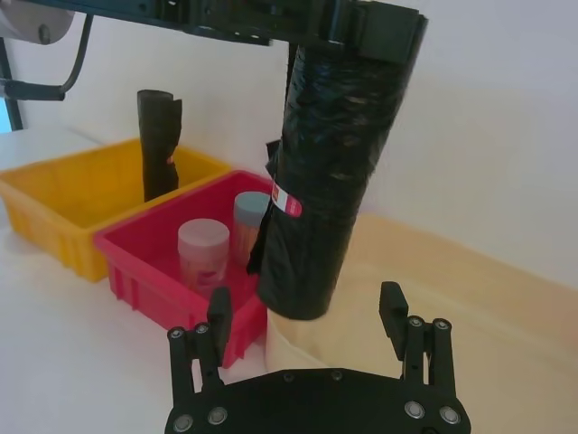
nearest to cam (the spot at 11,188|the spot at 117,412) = spot at 117,412
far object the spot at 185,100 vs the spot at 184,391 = spot at 185,100
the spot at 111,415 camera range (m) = 0.27
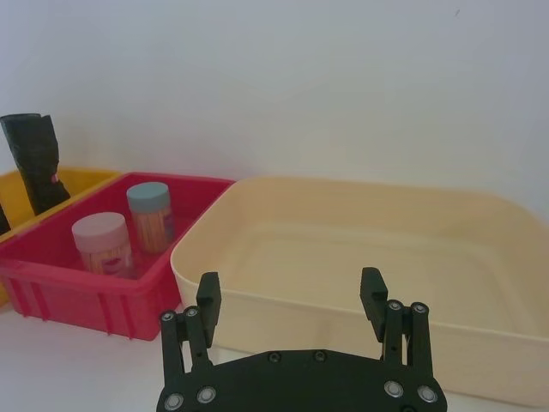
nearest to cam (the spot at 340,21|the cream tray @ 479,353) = cream tray @ 479,353
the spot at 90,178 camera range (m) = 0.52
